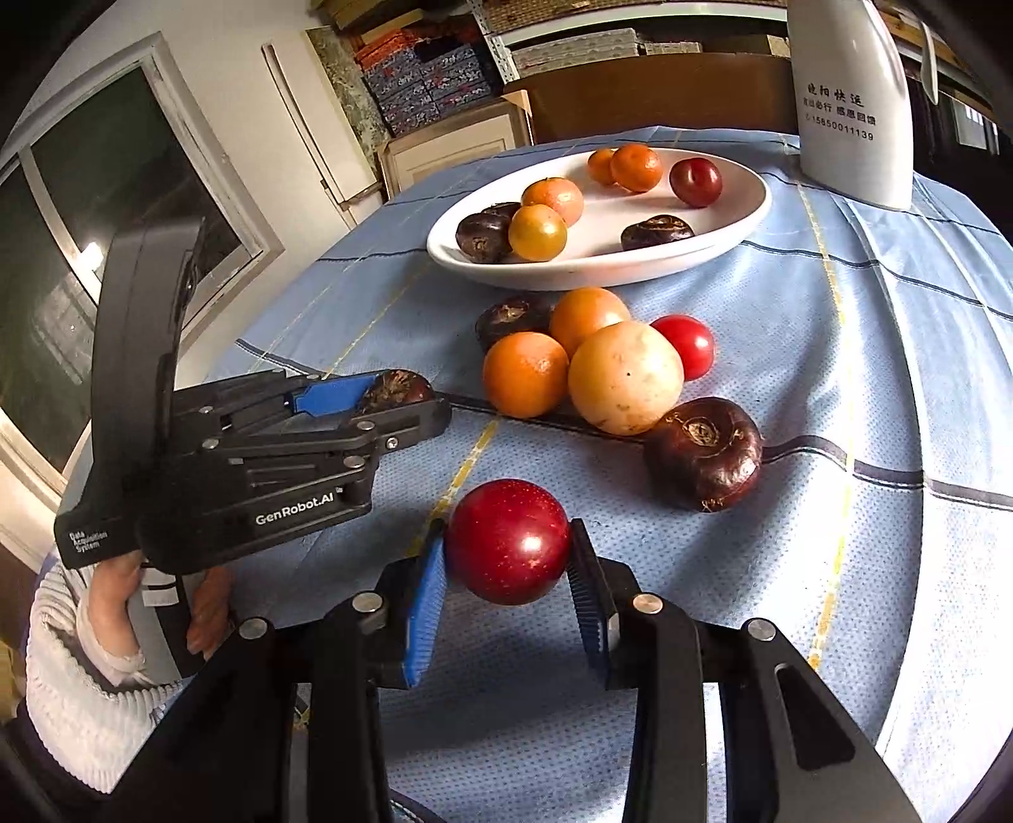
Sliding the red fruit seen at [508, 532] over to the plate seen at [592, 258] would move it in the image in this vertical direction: up.
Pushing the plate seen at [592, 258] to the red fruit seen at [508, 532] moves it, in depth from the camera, closer
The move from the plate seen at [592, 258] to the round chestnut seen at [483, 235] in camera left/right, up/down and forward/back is 5.6 cm left, 4.7 cm up and 6.5 cm forward.
